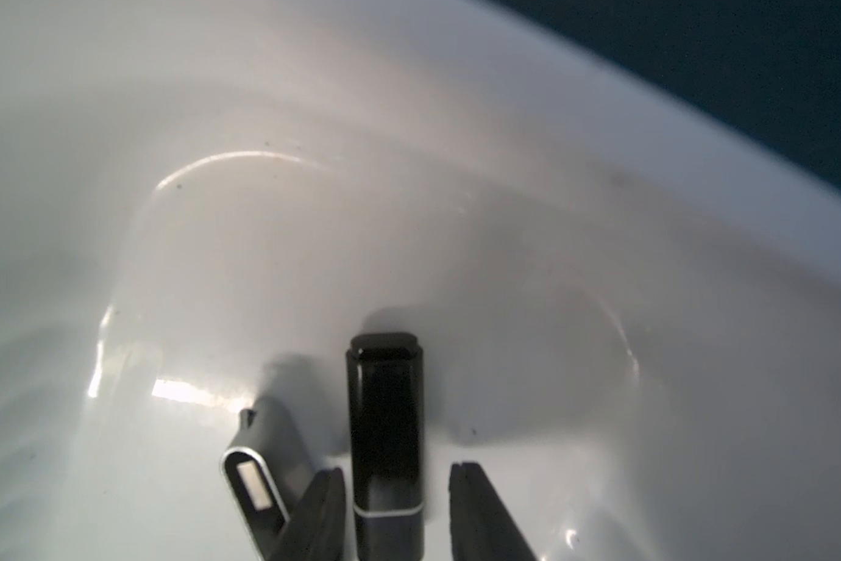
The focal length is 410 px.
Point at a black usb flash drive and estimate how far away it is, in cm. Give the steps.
Position in the image: (386, 425)
Edge pixels: (350, 451), (423, 450)
Apparent size = √((423 − 350)² + (451 − 450)²) = 73 px
Actual size ≈ 1.6 cm
Depth = focal length × actual size / apparent size = 410 × 1.6 / 73 = 9.0 cm
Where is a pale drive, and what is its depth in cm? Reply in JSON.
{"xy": [258, 475], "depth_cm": 8.5}
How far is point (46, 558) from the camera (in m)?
0.106
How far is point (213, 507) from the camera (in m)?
0.108
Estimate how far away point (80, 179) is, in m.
0.076
